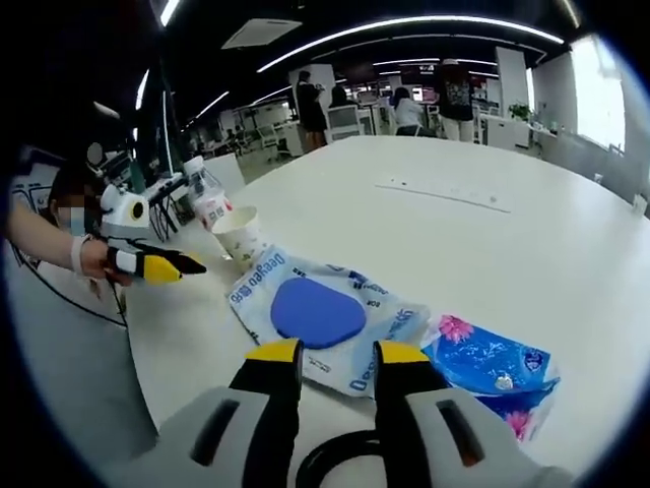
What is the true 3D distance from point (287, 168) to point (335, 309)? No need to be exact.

652 mm

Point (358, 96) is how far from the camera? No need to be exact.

3090 mm

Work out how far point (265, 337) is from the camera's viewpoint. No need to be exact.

197 mm

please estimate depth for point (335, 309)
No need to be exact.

210 mm

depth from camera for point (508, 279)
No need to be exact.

197 mm

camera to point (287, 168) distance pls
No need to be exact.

732 mm

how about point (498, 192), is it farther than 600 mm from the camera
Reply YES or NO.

NO

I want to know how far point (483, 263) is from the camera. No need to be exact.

226 mm

